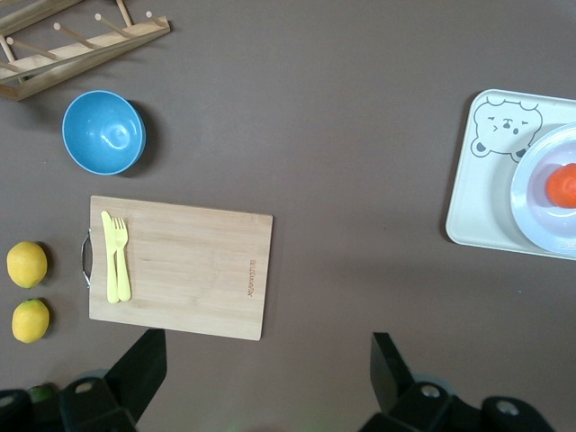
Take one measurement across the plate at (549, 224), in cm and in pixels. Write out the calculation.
Actual size ~ 19.3 cm
Opposite edges: (543, 136), (543, 247)
Apparent size = 247 - 136 = 111 px
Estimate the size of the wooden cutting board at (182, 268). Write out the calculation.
Actual size ~ 32.1 cm
Opposite edges: (93, 258), (265, 278)
Apparent size = sqrt((265 - 93)**2 + (278 - 258)**2) = 173 px
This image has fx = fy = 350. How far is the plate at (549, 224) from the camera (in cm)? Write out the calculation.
Depth = focal length * actual size / apparent size = 350 * 19.3 / 111 = 60.9 cm
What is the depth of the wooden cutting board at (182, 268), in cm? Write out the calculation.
Depth = focal length * actual size / apparent size = 350 * 32.1 / 173 = 64.9 cm
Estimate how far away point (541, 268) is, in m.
0.623
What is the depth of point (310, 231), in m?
0.629
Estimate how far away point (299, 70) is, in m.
0.587
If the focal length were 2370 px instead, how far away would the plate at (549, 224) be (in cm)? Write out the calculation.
Depth = focal length * actual size / apparent size = 2370 * 19.3 / 111 = 412.1 cm
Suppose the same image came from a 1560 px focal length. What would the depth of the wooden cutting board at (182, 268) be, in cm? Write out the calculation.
Depth = focal length * actual size / apparent size = 1560 * 32.1 / 173 = 289.5 cm
